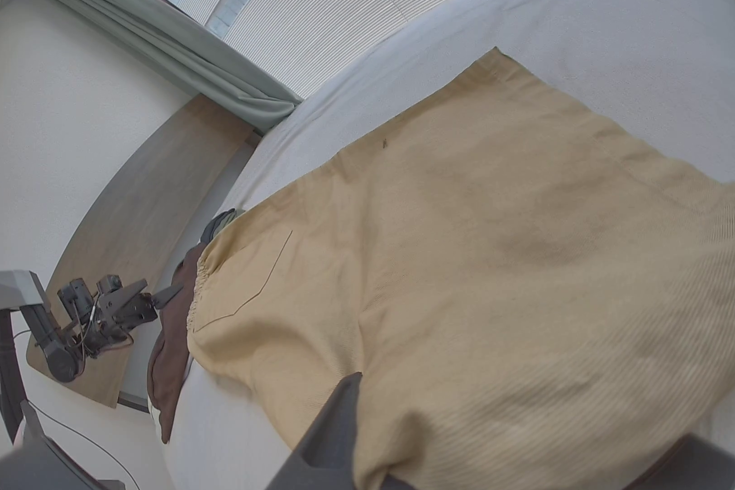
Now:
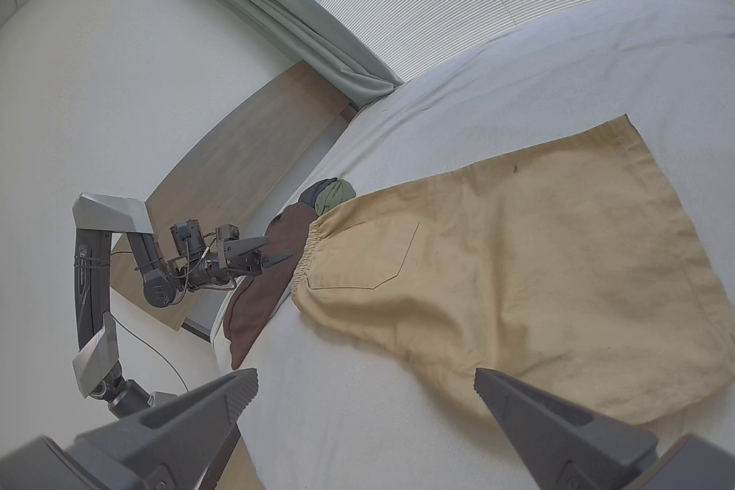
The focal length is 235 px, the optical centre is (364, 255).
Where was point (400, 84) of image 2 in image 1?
[300, 102]
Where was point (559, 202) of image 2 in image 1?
[437, 161]
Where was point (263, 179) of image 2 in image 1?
[171, 224]
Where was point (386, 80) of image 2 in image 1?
[285, 101]
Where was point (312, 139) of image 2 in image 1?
[217, 173]
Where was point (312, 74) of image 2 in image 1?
[211, 106]
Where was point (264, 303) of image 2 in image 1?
[175, 360]
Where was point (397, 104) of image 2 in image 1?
[295, 120]
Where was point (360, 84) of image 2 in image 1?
[260, 109]
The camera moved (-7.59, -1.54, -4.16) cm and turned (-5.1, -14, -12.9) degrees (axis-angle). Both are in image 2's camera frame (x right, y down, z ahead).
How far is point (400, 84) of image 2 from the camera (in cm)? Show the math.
Same point in image 1: (300, 102)
Lens distortion: too large to triangulate
Estimated depth ≈ 108.7 cm
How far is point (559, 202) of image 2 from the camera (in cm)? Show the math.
Same point in image 1: (437, 161)
Lens distortion: too large to triangulate
Estimated depth ≈ 17.6 cm
